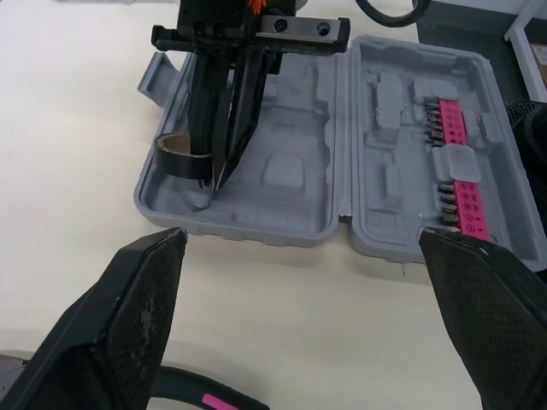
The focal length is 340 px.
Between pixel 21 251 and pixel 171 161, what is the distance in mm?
109

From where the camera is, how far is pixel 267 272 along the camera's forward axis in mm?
197

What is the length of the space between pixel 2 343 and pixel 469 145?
0.313m

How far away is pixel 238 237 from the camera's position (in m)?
0.199

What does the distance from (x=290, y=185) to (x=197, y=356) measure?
11.4 centimetres

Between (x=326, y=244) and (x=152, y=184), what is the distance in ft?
0.372

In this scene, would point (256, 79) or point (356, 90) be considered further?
point (356, 90)

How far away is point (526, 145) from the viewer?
0.254 meters

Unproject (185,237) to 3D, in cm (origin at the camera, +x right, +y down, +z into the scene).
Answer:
(-2.7, 0.9, 9.9)

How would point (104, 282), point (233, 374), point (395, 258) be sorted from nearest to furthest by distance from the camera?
point (104, 282), point (233, 374), point (395, 258)

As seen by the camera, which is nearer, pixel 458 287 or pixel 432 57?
pixel 458 287

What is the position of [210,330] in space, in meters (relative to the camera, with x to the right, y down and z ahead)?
(-0.035, 0.067, 0.179)

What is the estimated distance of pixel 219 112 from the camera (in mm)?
170

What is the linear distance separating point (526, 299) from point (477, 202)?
175 mm

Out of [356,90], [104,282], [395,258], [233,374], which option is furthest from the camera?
[356,90]

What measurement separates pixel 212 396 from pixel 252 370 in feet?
0.081

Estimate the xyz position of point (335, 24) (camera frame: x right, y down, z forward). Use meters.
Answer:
(0.025, -0.077, 0.141)

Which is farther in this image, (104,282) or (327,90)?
(327,90)

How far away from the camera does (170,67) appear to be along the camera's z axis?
0.240 meters

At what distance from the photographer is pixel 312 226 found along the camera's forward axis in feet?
0.684

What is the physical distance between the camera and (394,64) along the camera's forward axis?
11.38 inches

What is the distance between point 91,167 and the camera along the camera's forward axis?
22.4 centimetres

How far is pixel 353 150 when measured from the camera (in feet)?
0.744
